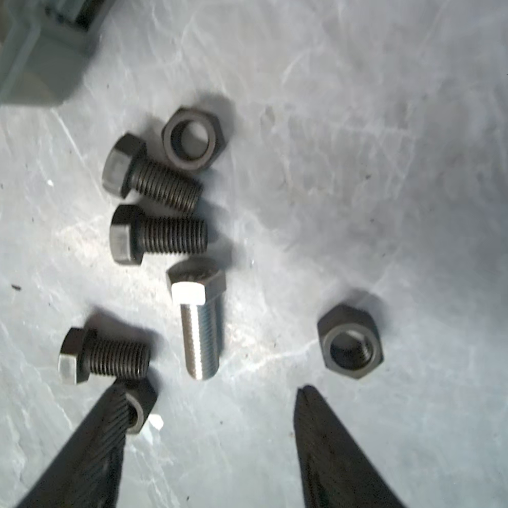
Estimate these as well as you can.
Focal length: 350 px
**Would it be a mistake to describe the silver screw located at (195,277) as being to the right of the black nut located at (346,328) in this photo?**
Yes

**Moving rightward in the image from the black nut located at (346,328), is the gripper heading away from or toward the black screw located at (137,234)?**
Away from

